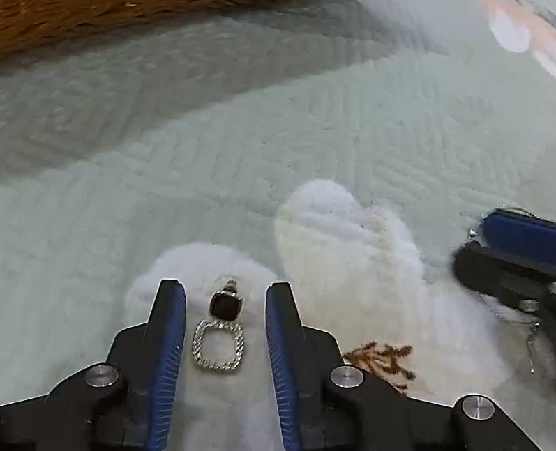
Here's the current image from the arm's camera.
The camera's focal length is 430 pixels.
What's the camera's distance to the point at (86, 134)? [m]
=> about 0.153 metres
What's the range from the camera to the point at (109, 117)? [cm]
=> about 15.9 centimetres
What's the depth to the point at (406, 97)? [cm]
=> about 21.4 centimetres
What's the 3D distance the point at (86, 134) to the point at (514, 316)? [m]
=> about 0.189 metres
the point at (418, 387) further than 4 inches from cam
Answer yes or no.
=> yes
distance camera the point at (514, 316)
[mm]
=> about 159 millimetres
